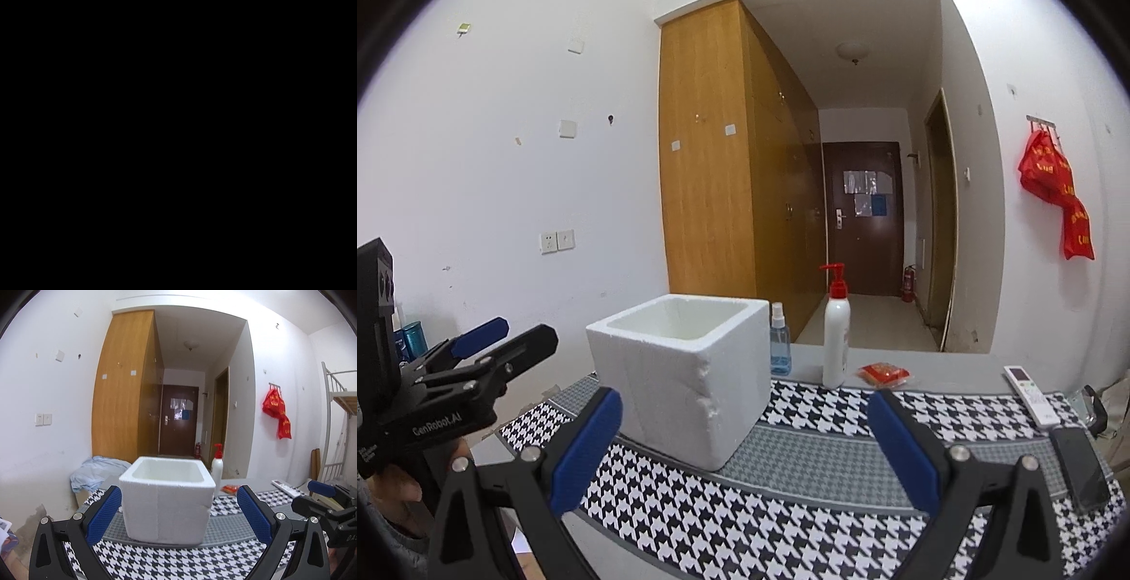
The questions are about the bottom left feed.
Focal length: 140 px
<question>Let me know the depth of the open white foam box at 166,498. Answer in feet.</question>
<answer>0.7 feet</answer>
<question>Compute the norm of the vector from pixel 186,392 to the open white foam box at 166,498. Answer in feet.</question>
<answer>13.0 feet</answer>
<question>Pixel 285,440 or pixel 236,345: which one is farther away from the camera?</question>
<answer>pixel 236,345</answer>
